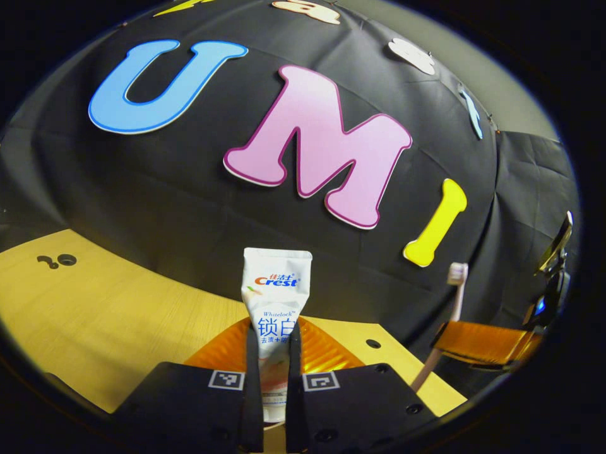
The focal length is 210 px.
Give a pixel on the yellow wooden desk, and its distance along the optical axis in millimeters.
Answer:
(126, 328), 191 millimeters

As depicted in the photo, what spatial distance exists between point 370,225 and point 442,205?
0.280m

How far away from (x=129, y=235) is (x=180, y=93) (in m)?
0.370

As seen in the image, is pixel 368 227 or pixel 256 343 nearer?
pixel 256 343

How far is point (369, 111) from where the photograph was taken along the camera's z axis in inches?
14.47

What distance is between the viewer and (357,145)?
0.382m

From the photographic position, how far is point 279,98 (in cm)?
30.8

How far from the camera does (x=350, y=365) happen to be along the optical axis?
0.076 metres

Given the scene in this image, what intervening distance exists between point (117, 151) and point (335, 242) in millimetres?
529

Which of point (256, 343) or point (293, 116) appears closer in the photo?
point (256, 343)

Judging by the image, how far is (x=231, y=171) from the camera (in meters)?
0.334

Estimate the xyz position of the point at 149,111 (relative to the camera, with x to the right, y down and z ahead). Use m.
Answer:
(-0.279, -0.258, 0.239)

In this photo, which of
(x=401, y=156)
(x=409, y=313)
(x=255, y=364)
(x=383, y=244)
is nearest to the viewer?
(x=255, y=364)

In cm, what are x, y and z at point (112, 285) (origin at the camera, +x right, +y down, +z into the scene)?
(-38.3, 13.5, 25.6)

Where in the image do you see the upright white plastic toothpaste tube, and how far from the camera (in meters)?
(275, 302), 0.123 meters

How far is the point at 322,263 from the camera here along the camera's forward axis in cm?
45.8

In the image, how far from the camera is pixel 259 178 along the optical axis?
35.3 cm

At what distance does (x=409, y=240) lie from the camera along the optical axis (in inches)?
19.95

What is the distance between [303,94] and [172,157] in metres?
0.288
